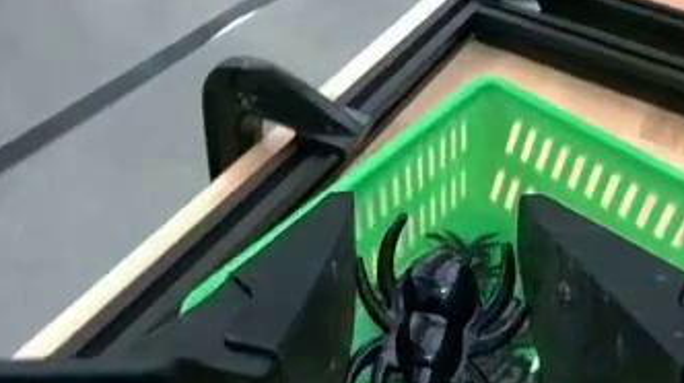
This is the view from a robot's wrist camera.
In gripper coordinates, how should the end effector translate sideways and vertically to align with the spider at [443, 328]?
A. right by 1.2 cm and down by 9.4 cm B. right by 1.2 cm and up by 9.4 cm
A.

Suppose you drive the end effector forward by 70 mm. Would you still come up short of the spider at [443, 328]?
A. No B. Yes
B.

